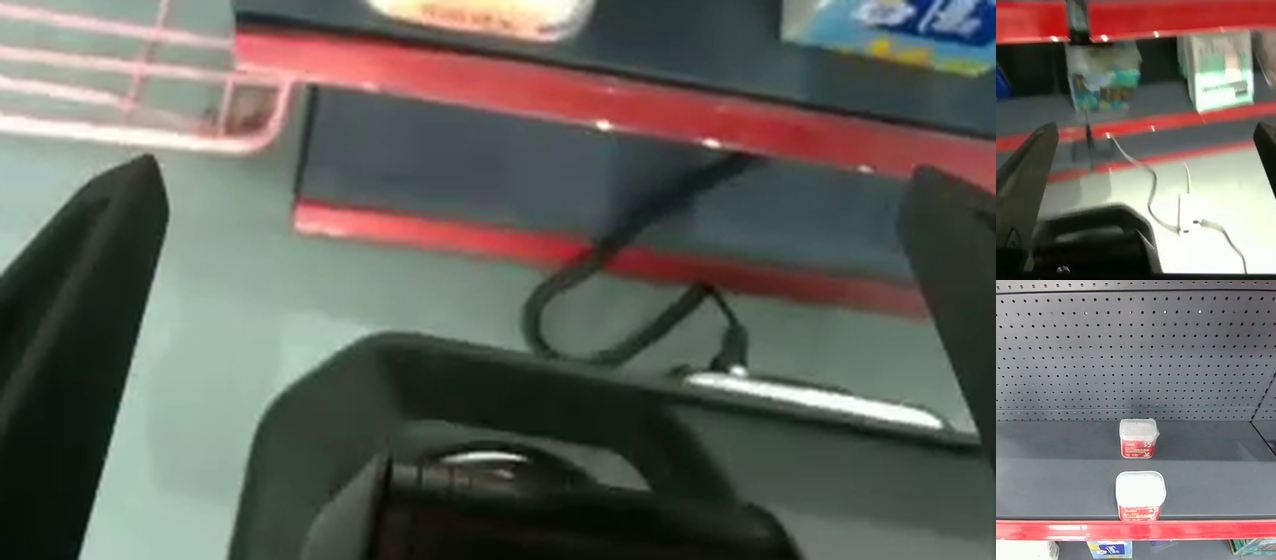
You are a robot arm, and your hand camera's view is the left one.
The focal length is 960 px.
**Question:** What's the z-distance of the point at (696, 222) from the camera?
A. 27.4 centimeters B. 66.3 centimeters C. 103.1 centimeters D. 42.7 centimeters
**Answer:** C.

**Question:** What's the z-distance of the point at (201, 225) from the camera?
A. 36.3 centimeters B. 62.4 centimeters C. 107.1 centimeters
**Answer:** C.

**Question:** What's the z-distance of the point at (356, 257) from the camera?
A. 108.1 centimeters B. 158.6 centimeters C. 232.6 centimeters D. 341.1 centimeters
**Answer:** A.

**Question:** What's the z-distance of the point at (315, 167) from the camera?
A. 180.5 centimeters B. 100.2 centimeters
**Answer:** B.

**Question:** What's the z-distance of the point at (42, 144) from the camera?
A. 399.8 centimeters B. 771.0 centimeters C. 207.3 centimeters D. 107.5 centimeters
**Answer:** D.

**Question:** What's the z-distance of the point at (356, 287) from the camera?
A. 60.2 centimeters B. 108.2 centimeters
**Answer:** B.

